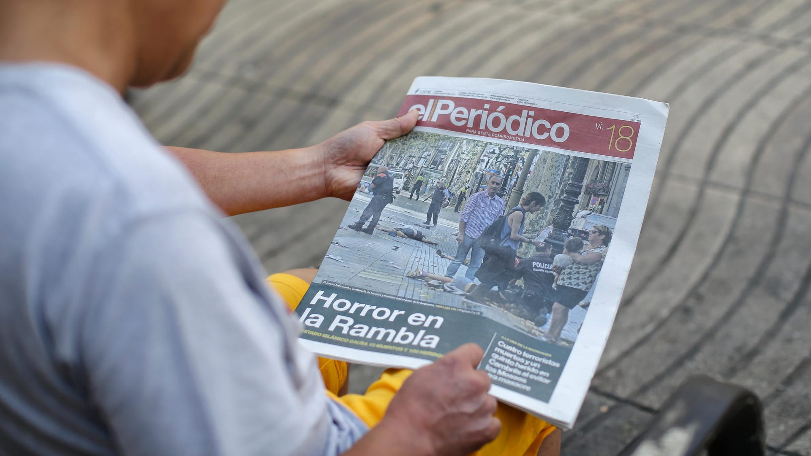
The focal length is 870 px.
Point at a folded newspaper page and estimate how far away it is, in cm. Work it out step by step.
Location: (491, 258)
Edges: (344, 359), (662, 103)
Apparent size = √((662 - 344)² + (359 - 103)²) = 408 px
Physical size ≈ 42.0 cm
Depth = focal length · physical size / apparent size = 870 · 42.0 / 408 = 89.6 cm
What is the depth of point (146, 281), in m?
0.531
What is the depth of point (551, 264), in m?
0.856
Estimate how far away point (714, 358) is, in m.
1.264
